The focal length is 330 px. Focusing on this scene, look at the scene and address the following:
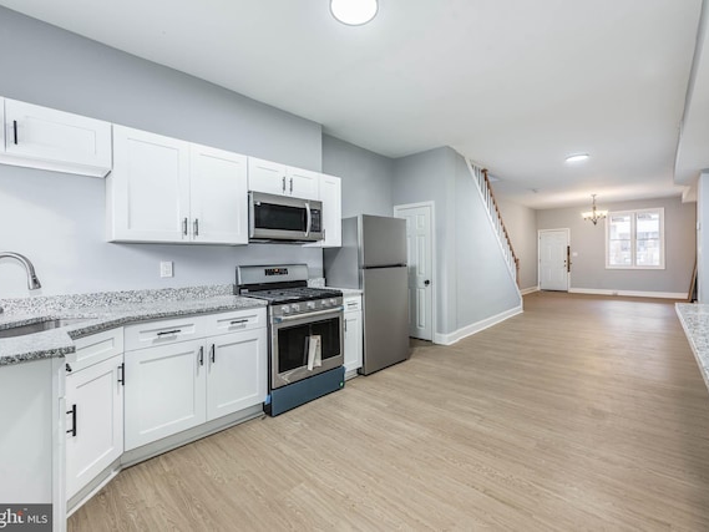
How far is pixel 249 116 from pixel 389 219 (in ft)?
6.04

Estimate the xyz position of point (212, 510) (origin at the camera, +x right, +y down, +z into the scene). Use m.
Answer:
(-0.74, 1.27, 1.75)

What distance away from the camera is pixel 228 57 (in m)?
2.70

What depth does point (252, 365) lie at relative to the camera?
2.65 meters

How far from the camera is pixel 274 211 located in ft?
9.91

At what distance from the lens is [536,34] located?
7.73 feet

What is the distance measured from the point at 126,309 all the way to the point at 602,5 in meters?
3.73

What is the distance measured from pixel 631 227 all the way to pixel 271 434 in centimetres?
1127

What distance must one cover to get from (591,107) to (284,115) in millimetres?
3308

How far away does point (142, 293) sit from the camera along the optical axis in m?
2.62

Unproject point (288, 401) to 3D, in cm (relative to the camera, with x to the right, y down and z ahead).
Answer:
(-55, 114, 280)

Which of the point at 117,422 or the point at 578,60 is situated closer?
the point at 117,422

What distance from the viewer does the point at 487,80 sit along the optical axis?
2969 mm

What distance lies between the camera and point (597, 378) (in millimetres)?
3348

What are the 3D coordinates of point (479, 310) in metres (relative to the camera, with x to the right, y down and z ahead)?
(2.14, 0.77, 5.60)

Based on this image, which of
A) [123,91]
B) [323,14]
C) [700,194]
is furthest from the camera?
[700,194]

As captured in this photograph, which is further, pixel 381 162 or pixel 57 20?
pixel 381 162

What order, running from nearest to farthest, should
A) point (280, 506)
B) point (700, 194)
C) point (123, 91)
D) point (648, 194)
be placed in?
1. point (280, 506)
2. point (123, 91)
3. point (700, 194)
4. point (648, 194)

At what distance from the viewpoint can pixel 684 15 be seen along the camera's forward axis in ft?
6.97

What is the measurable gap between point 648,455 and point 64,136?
4.23 metres

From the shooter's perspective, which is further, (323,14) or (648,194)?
(648,194)

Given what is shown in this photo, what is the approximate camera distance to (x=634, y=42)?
7.95 feet

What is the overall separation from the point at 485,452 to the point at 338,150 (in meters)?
3.81
